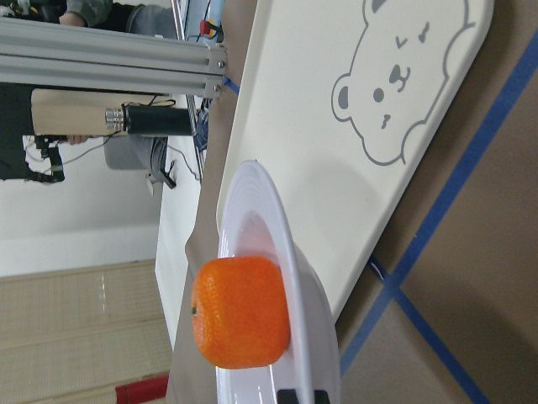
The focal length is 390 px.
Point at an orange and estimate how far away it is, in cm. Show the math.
Pixel: (239, 307)
Edge pixels: (234, 257), (244, 367)
Span in the image = √((244 − 234)² + (367 − 257)²) = 110 px
True span ≈ 6.7 cm
Distance from the camera = focal length × true span ÷ span in the image = 390 × 6.7 ÷ 110 = 23.8 cm
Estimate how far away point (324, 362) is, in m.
0.18
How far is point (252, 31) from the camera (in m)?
0.41
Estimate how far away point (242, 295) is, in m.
0.23
